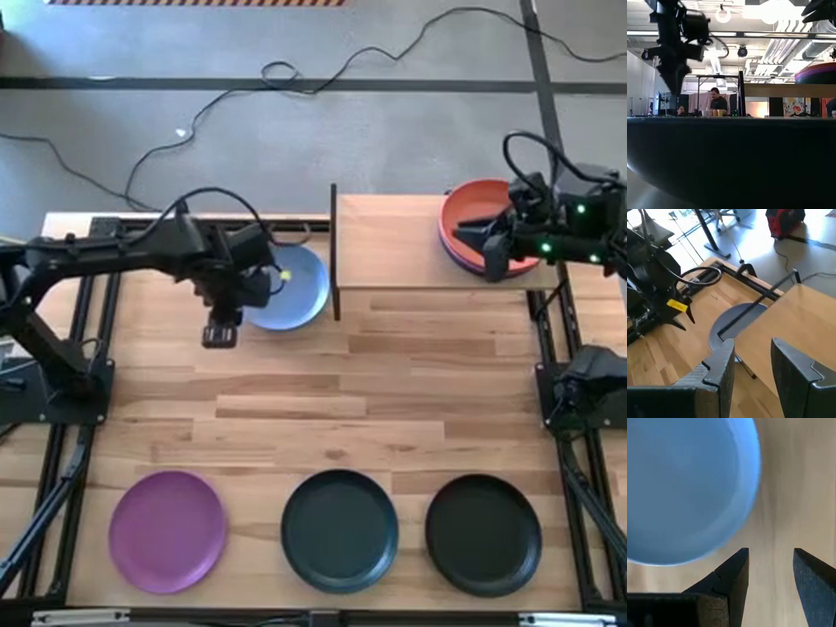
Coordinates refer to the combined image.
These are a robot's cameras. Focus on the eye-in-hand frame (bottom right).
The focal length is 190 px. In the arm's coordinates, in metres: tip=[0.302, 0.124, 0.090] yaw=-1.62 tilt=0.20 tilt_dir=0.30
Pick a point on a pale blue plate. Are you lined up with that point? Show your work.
Pale blue plate: at (656, 482)
Spot straight below the gripper: (772, 526)
Error right in the picture ≈ -0.123 m
Error up in the picture ≈ 0.050 m
Picture right, in the arm's axes = (cos(yaw), sin(yaw)) = (cos(-1.62), sin(-1.62)) = (-0.049, -0.999)
Picture up, in the arm's axes = (-sin(yaw), cos(yaw)) = (0.999, -0.049)
Move = error right * picture right + error up * picture up = -0.123 * (-0.049, -0.999) + 0.050 * (0.999, -0.049) = (0.056, 0.120) m
Goal = tip + move = (0.302, 0.124) + (0.056, 0.120) = (0.358, 0.244) m
Distance to move = sqrt(0.056^2 + 0.120^2) = 0.132 m
Lined up (within 0.02 m)? 0.132 >= 0.02, so no
